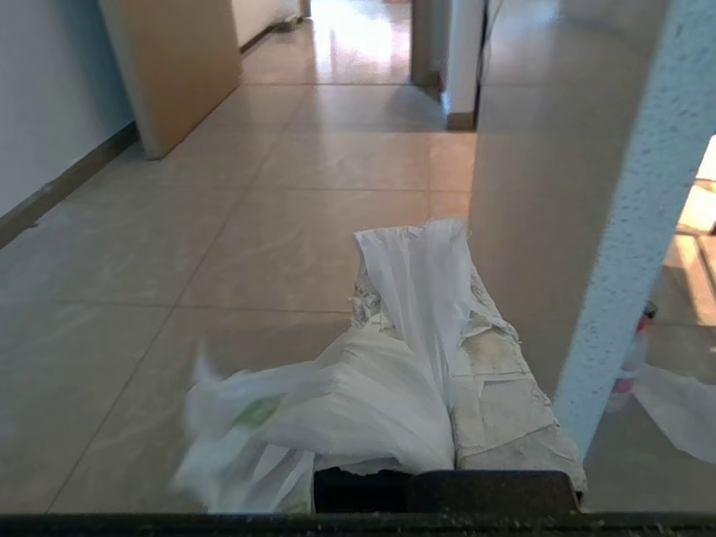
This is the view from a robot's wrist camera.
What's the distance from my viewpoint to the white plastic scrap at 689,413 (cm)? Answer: 87.4cm
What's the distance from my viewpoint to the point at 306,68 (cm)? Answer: 299.9cm
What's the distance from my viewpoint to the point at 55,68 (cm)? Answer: 163.4cm
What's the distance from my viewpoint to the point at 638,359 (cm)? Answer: 80.7cm
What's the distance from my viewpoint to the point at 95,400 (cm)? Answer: 96.8cm
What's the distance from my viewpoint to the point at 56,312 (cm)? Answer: 119.1cm
